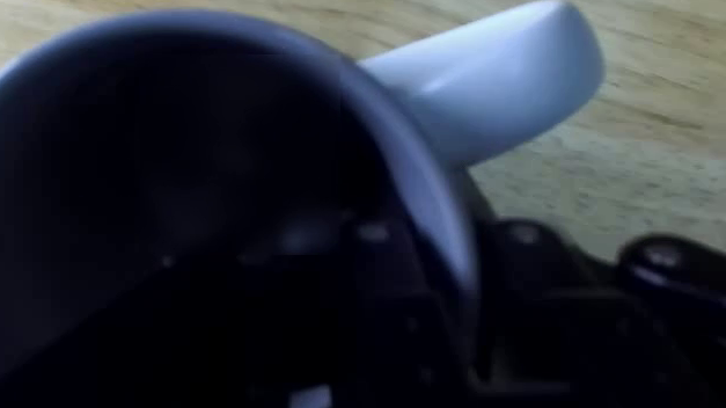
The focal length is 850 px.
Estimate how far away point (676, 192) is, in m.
0.247
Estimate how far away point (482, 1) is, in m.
0.241
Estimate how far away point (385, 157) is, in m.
0.143
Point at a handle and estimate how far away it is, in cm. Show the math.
Position in the image: (500, 75)
Opposite edges: (469, 24), (512, 146)
Size in pixels = sqrt((512 - 469)**2 + (146 - 24)**2) = 129 px
Physical size ~ 2.4 cm
Depth = focal length * physical size / size in pixels = 850 * 2.4 / 129 = 15.8 cm
